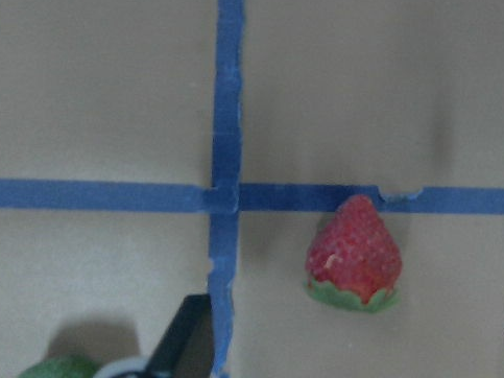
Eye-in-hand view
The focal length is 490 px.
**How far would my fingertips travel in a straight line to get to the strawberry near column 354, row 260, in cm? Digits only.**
2.3

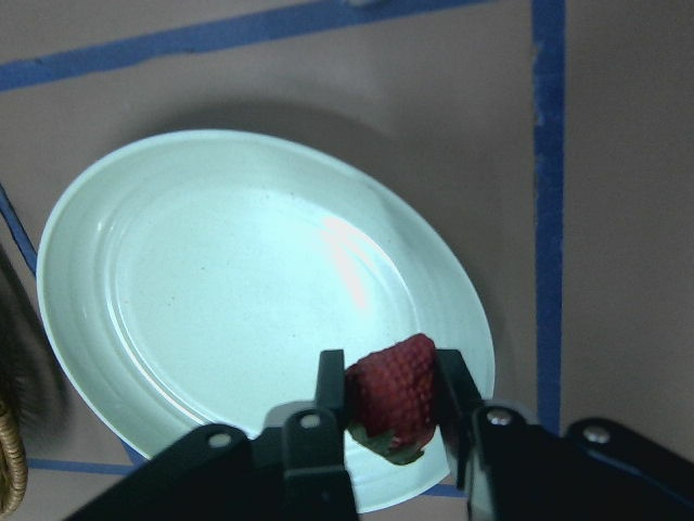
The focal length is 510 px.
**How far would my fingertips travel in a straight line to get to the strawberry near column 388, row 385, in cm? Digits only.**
2.2

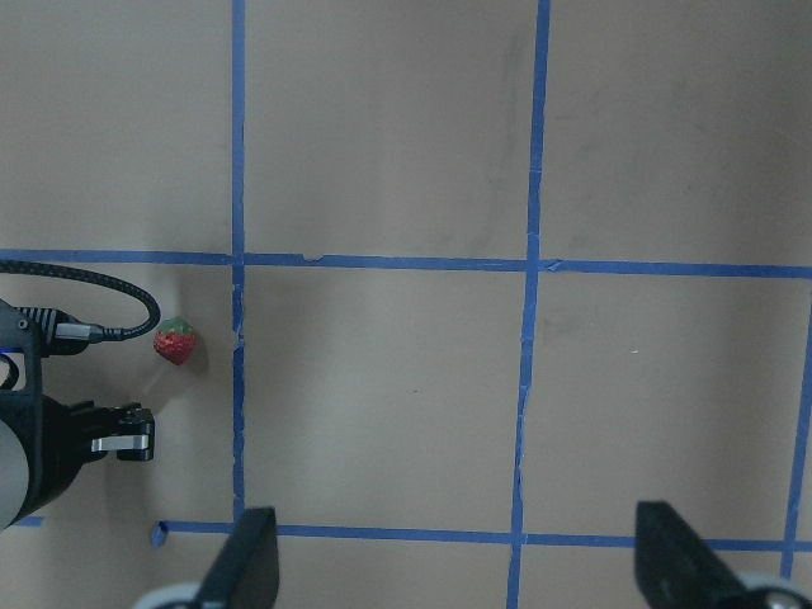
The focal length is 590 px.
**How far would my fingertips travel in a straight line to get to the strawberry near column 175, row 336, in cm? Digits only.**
36.7

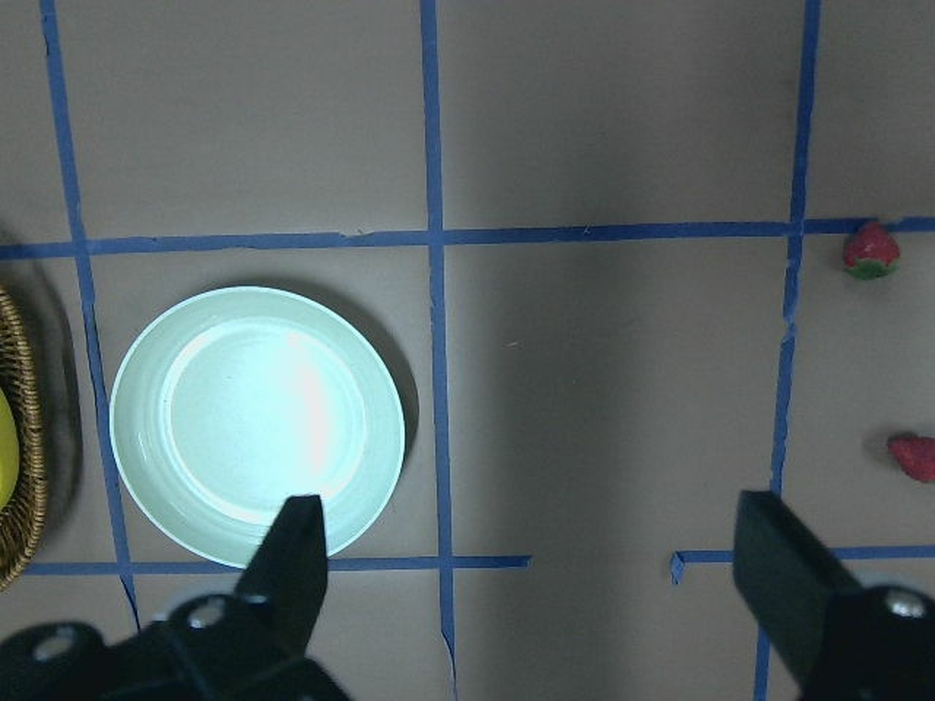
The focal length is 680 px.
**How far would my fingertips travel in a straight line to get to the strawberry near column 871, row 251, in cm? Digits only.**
36.9

